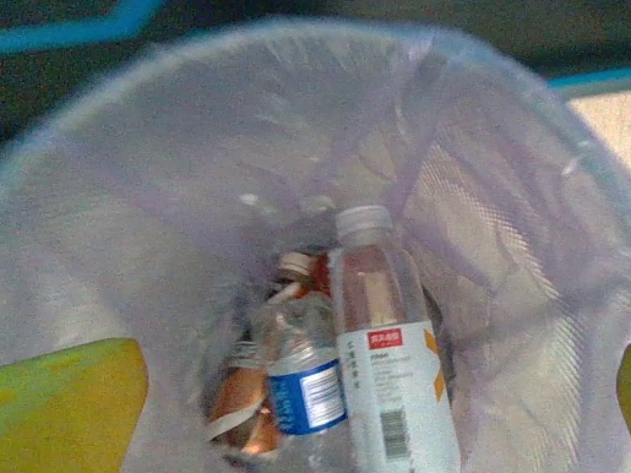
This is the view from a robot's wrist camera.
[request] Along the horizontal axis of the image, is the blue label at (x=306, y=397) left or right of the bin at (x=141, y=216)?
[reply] Right
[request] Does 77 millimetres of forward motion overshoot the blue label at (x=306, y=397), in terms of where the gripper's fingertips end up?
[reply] No
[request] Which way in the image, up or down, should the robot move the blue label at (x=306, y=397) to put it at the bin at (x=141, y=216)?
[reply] Up
